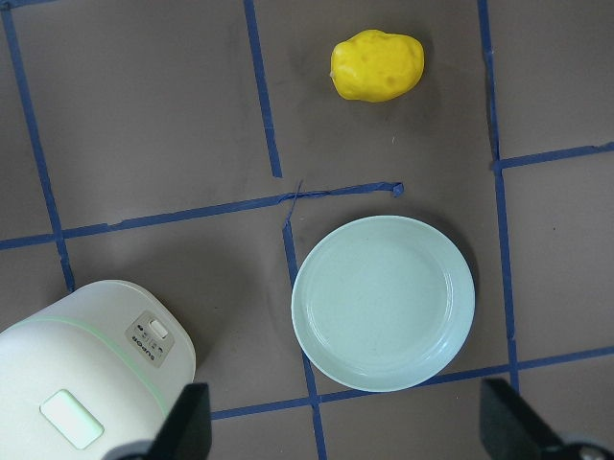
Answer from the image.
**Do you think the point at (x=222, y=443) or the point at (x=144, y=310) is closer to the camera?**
The point at (x=144, y=310)

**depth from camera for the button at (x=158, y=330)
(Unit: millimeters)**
425 mm

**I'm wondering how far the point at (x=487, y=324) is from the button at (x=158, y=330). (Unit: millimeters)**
364 mm

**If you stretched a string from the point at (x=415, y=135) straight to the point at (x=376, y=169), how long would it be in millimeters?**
55 mm

